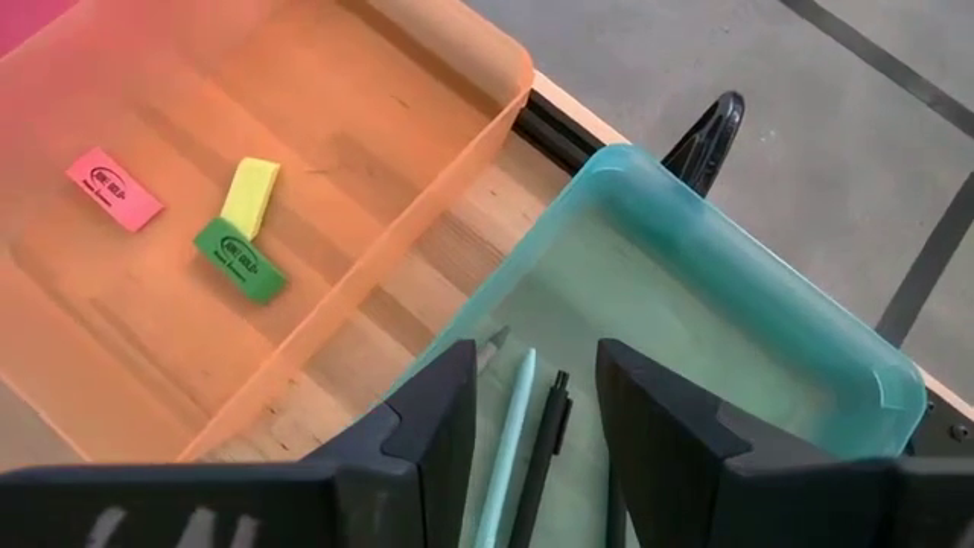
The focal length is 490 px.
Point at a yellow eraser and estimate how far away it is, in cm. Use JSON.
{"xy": [248, 197], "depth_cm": 27.2}
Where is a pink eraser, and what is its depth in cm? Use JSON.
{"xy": [99, 175], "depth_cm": 26.7}
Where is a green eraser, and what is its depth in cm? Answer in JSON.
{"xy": [221, 242], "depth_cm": 25.8}
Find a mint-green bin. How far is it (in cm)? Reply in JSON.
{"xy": [633, 268], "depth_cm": 29.0}
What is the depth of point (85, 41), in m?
0.240
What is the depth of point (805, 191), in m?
1.302
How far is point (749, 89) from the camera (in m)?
1.361
